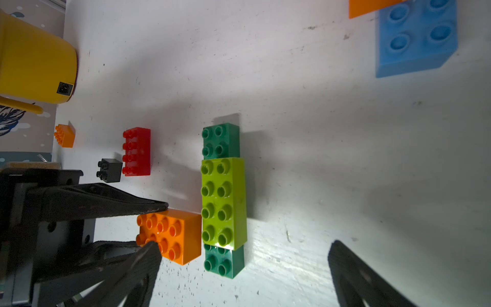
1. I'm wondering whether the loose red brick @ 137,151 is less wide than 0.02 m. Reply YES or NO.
NO
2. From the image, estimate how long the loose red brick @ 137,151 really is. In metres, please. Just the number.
0.062
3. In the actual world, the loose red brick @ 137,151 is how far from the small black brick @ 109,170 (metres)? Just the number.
0.088
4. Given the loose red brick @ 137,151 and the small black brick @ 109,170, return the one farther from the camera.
small black brick
